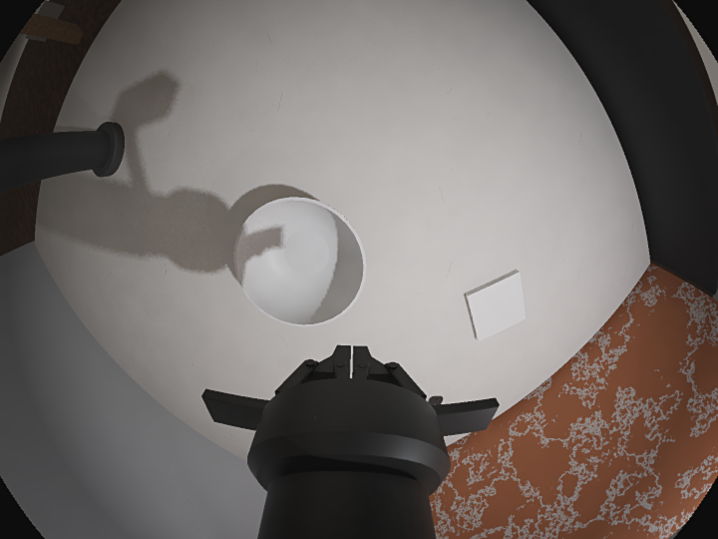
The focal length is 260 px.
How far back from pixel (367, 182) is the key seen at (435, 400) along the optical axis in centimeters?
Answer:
11.8 cm
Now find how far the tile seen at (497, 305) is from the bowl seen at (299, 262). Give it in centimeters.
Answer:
27.0 cm
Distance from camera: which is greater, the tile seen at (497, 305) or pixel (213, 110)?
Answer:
The tile seen at (497, 305)
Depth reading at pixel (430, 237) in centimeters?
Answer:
29.5 cm
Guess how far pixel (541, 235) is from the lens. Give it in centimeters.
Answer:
29.0 cm
